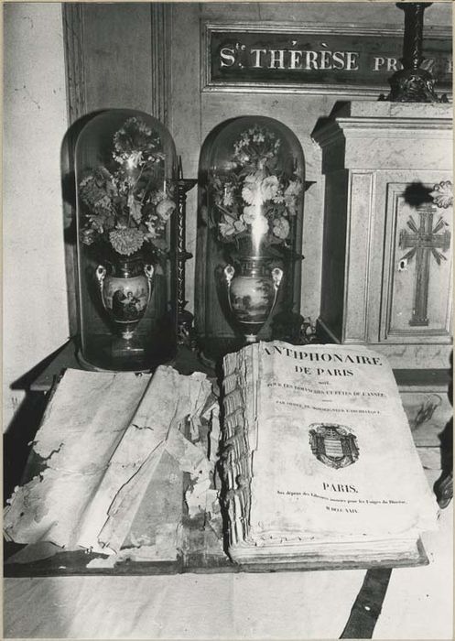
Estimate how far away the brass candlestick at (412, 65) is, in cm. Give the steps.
Edge pixels: (412, 2), (412, 103)
True span ≈ 26.3 cm
Span in pixels = 103 - 2 = 101 px
Focal length ≈ 550 px
Depth = focal length · true span / span in pixels = 550 · 26.3 / 101 = 143.2 cm
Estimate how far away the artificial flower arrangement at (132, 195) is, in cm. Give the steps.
Edge pixels: (130, 117), (130, 257)
True span ≈ 33.4 cm
Span in pixels = 257 - 117 = 140 px
Depth = focal length · true span / span in pixels = 550 · 33.4 / 140 = 131.2 cm
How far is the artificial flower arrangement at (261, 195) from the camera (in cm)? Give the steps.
Edge pixels: (255, 126), (255, 242)
True span ≈ 28.8 cm
Span in pixels = 242 - 126 = 116 px
Depth = focal length · true span / span in pixels = 550 · 28.8 / 116 = 136.6 cm
